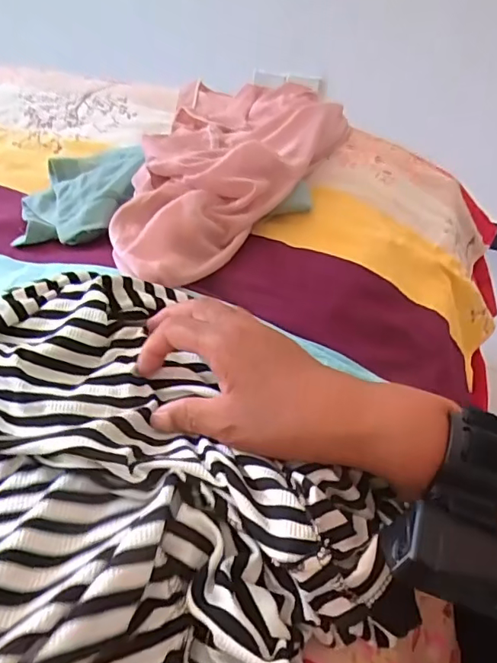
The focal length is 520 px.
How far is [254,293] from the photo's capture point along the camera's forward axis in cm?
44.2

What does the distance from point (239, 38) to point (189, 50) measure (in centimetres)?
19.2

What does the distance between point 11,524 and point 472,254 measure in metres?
0.641

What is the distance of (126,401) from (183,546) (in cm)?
10.4

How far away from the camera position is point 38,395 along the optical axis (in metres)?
0.318

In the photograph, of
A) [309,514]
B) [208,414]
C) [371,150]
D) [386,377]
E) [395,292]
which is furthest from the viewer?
[371,150]

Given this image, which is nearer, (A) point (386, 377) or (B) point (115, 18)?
(A) point (386, 377)

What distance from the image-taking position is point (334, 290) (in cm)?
45.6

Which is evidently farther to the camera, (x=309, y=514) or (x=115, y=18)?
(x=115, y=18)

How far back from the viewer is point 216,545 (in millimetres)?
263

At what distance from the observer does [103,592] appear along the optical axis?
8.67 inches

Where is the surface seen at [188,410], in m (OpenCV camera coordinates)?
(-0.035, 0.046, 0.308)

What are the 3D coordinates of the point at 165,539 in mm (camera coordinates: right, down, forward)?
(-41, 103, 257)

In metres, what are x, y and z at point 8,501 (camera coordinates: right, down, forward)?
(-0.124, 0.088, 0.270)

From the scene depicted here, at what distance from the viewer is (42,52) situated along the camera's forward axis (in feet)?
4.145

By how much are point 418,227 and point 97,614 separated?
485 millimetres

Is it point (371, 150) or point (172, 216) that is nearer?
point (172, 216)

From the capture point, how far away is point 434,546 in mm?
232

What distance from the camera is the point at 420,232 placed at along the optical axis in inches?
21.95

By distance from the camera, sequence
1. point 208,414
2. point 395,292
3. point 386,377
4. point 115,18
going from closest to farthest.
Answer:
1. point 208,414
2. point 386,377
3. point 395,292
4. point 115,18

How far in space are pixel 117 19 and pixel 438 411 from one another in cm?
109.5

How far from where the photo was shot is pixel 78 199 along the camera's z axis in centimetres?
51.6

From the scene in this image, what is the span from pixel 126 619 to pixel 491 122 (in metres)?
1.048
